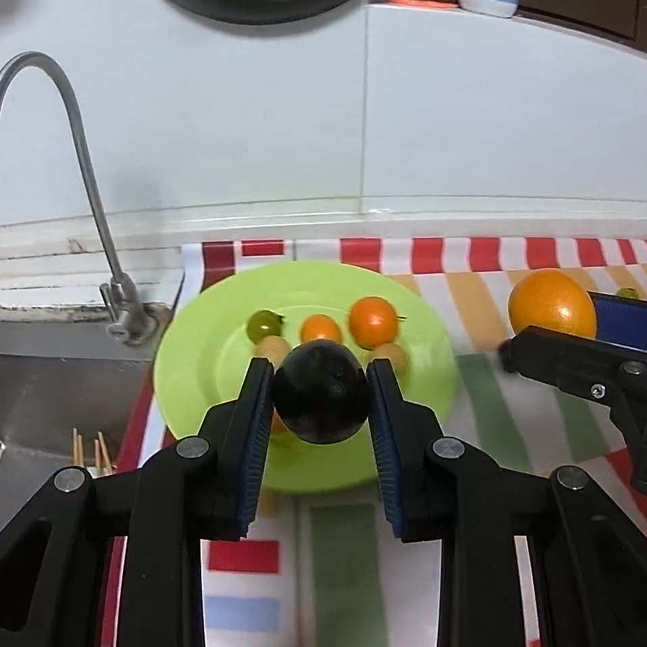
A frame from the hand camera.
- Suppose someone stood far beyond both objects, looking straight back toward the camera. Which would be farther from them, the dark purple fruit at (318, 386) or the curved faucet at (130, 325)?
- the dark purple fruit
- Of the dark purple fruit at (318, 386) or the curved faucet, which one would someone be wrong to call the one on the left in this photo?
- the dark purple fruit
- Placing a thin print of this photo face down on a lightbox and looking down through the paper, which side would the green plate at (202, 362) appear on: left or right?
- right
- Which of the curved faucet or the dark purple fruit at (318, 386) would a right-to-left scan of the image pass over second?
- the curved faucet
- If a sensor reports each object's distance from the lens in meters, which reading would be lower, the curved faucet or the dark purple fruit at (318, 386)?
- the dark purple fruit
